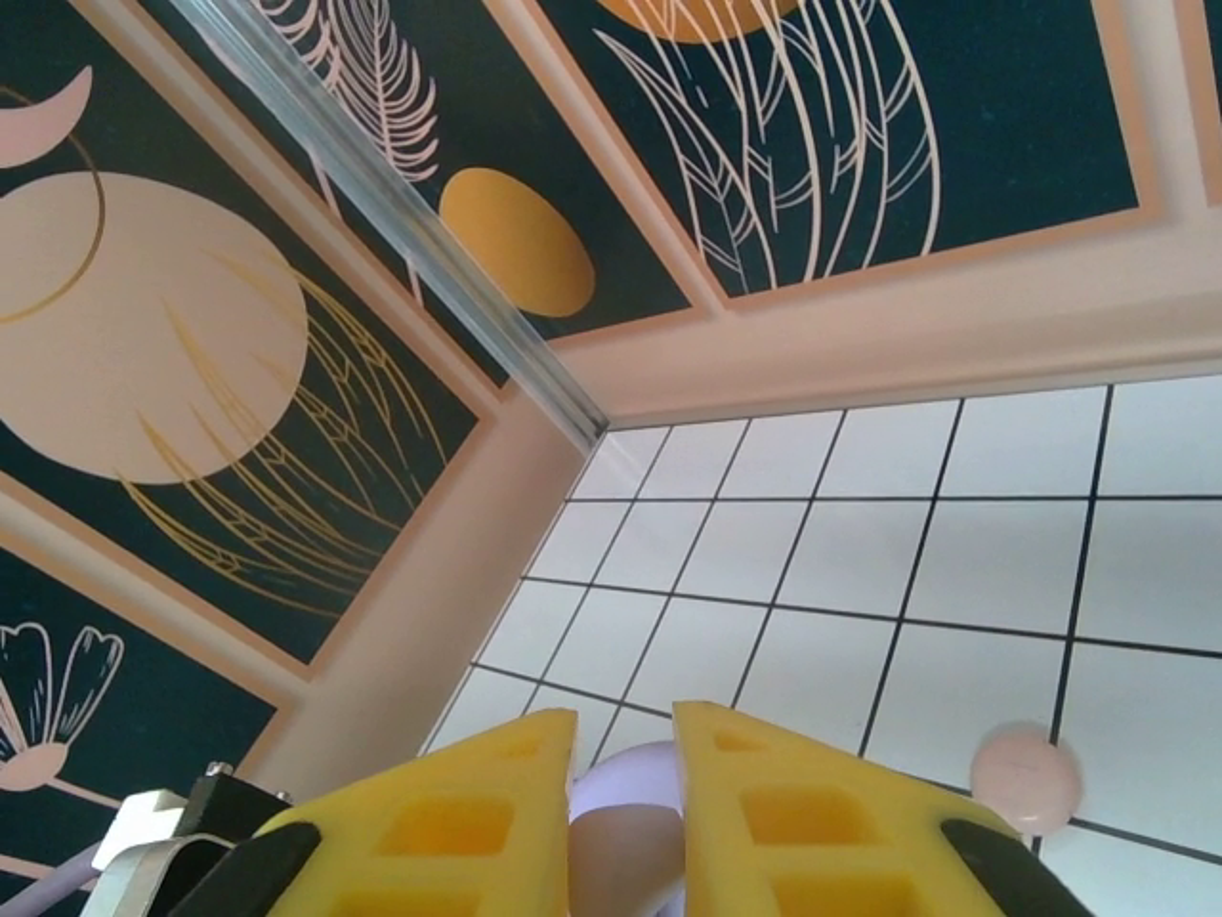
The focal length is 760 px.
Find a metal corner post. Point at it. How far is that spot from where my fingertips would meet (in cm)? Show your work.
Where the fingertips would meet: at (627, 744), depth ≈ 9.3 cm
Metal corner post: at (411, 241), depth ≈ 76.6 cm
Forward = object depth - fingertip depth = 76.6 - 9.3 = 67.3 cm
Right of the fingertips ≈ -20.5 cm
Down from the fingertips ≈ -26.3 cm
Total distance = √(forward² + right² + down²) = √(67.3² + (-20.5)² + (-26.3)²) = 75.1 cm
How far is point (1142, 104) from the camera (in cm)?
41.2
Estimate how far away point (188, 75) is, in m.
0.639
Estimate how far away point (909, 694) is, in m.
0.460
